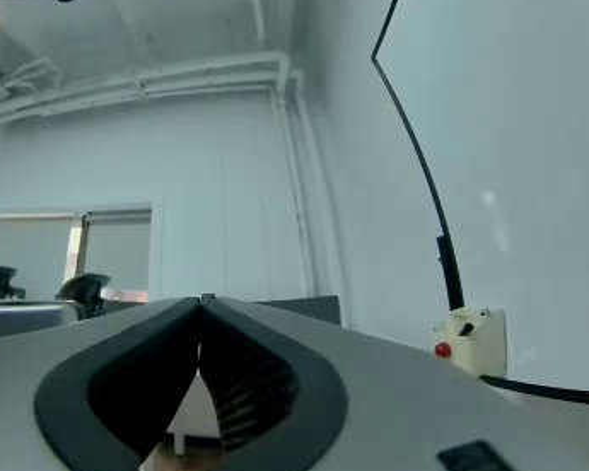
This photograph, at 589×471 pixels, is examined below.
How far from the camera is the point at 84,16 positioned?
46.94 inches

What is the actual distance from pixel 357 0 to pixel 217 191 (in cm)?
155.2

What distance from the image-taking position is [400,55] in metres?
1.023

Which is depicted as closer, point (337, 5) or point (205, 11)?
point (337, 5)

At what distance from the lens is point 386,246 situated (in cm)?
158.5

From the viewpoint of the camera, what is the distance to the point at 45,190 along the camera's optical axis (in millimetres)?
1579

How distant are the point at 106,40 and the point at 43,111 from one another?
955mm

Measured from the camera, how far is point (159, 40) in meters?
1.717

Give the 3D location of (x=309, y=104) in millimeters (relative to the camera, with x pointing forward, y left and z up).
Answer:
(2027, -177, 1067)

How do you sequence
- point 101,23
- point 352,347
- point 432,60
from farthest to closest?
point 101,23, point 432,60, point 352,347

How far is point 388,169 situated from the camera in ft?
4.675

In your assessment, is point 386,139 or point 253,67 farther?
point 253,67

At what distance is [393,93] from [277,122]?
4.803 ft

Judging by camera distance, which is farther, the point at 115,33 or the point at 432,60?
the point at 115,33

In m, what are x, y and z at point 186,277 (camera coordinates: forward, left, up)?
(1.680, 0.706, -0.310)

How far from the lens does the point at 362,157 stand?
167.8cm

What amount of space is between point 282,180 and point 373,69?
37.59 inches

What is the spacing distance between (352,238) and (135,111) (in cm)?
210.3

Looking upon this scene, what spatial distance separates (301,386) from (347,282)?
1.782 metres

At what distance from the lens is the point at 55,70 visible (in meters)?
1.302

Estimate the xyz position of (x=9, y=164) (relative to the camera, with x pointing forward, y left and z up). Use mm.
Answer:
(1526, 2877, 560)

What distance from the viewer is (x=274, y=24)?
5.740ft

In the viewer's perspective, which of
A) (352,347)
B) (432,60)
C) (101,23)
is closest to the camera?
(352,347)
